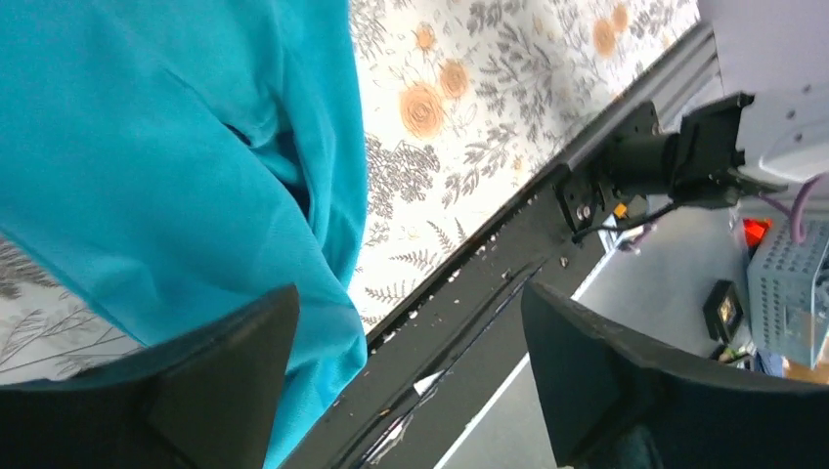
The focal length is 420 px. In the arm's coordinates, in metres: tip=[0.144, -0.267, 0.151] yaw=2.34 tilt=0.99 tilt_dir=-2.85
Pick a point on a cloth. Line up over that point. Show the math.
Cloth: at (151, 209)
Spot straight below the gripper: (310, 267)
Error right in the picture ≈ -0.073 m
Error up in the picture ≈ 0.030 m
Picture right, in the arm's axes = (cos(yaw), sin(yaw)) = (cos(2.34), sin(2.34)) = (-0.696, 0.718)
Picture up, in the arm's axes = (-sin(yaw), cos(yaw)) = (-0.718, -0.696)
Move = error right * picture right + error up * picture up = -0.073 * (-0.696, 0.718) + 0.030 * (-0.718, -0.696) = (0.029, -0.073) m
New position = tip + move = (0.144, -0.267) + (0.029, -0.073) = (0.173, -0.340) m
Distance to move = sqrt(0.029^2 + (-0.073)^2) = 0.079 m
Lined up before the move (within 0.02 m)? 0.079 >= 0.02, so no
